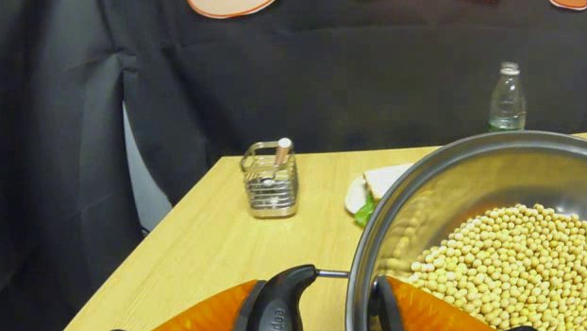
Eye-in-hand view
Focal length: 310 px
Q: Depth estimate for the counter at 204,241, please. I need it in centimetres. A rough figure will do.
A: Estimated at 47 cm.
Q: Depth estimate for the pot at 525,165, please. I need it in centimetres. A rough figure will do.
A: Estimated at 19 cm.
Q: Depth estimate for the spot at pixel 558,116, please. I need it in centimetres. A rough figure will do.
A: Estimated at 54 cm.
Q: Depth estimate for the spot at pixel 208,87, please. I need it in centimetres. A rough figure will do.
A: Estimated at 81 cm.
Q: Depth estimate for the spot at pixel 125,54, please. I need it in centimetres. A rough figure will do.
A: Estimated at 72 cm.
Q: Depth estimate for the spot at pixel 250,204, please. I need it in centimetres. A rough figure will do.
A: Estimated at 51 cm.
